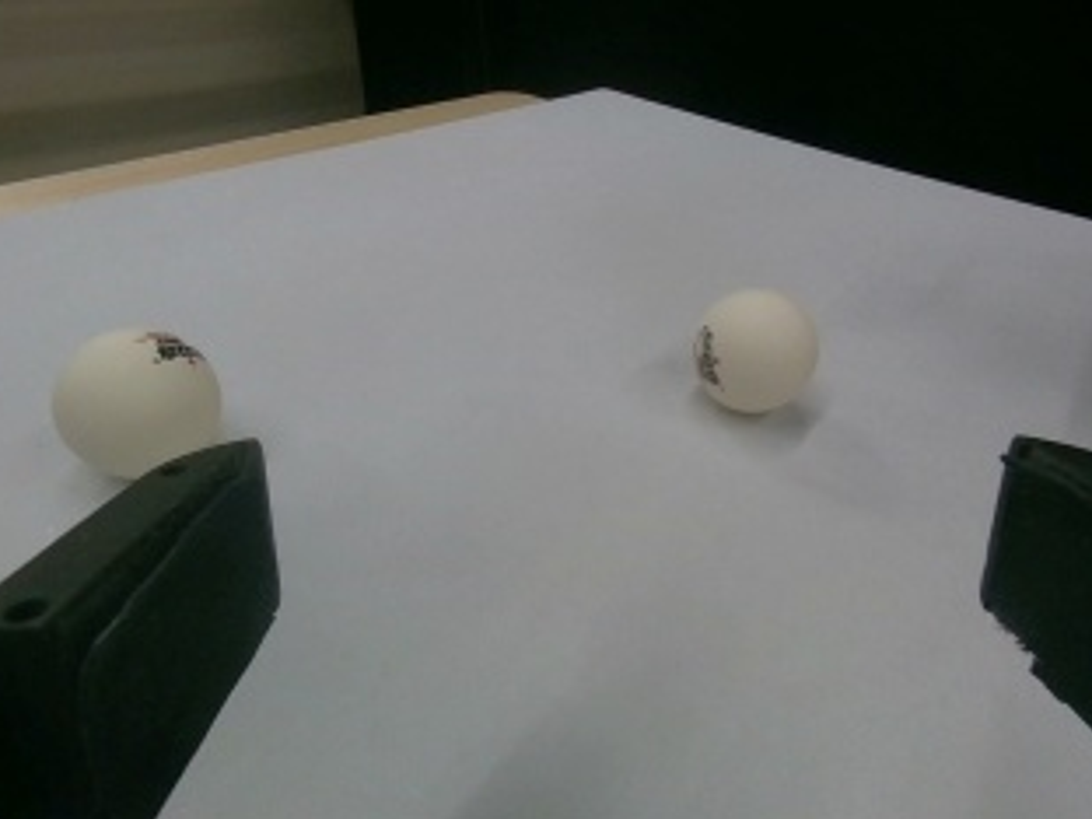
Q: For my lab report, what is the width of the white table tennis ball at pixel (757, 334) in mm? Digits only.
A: 37
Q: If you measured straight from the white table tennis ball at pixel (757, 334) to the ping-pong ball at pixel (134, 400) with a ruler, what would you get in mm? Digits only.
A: 173
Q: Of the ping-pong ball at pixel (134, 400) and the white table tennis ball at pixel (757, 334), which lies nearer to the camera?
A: ping-pong ball
